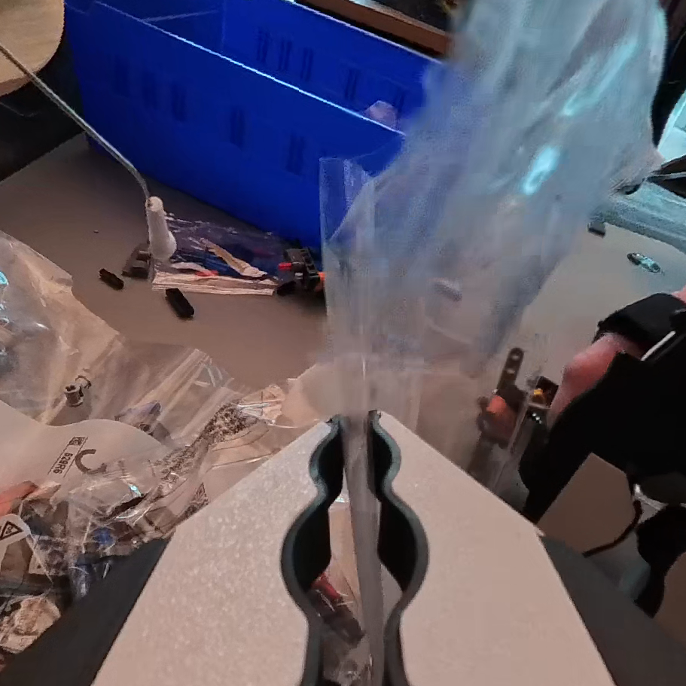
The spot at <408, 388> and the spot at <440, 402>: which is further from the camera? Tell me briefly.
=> The spot at <440, 402> is farther.
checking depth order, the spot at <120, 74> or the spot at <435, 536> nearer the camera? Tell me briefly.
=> It's the spot at <435, 536>.
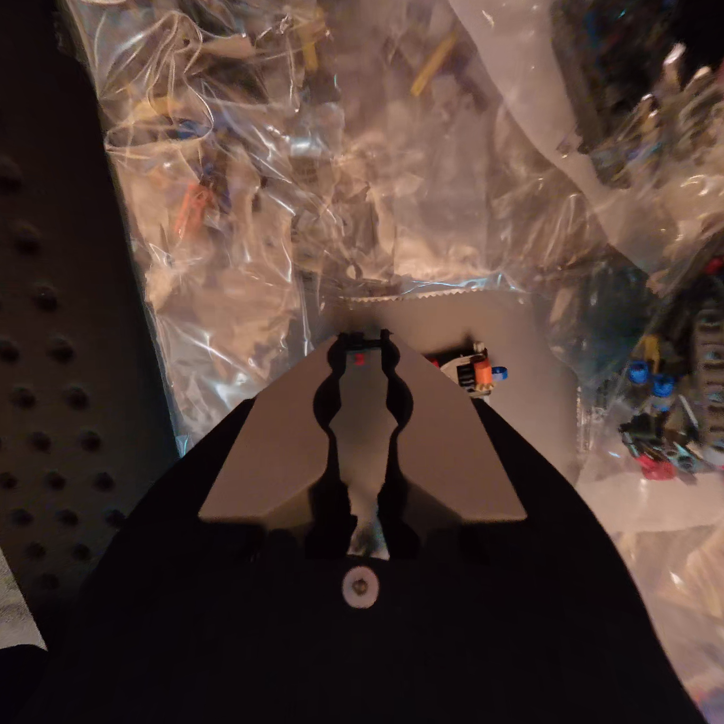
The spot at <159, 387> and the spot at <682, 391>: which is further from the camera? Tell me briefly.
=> The spot at <159, 387> is farther.
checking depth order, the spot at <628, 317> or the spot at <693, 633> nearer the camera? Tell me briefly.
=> It's the spot at <628, 317>.
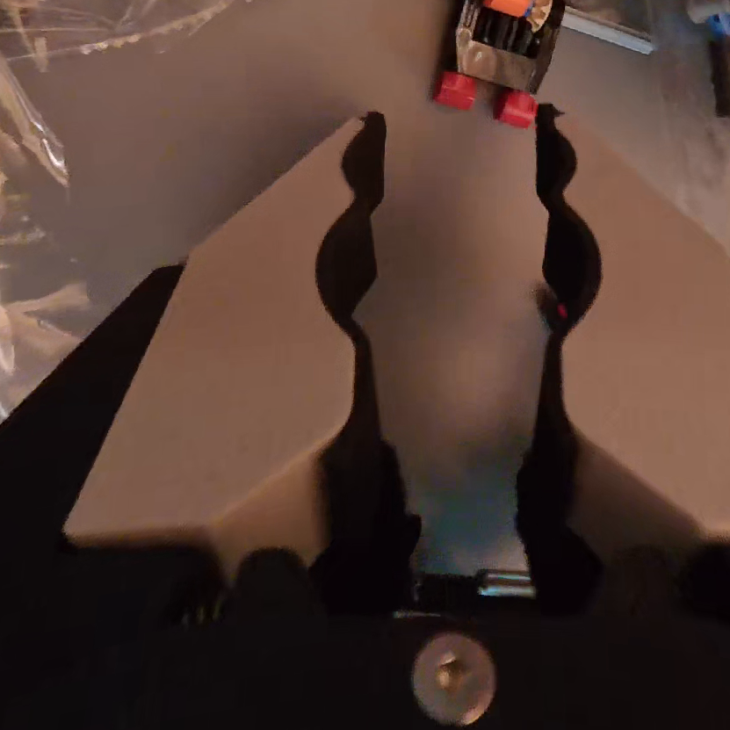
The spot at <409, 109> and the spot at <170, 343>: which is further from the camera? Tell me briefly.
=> The spot at <409, 109> is farther.
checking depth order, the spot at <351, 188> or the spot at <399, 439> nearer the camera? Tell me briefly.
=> It's the spot at <351, 188>.
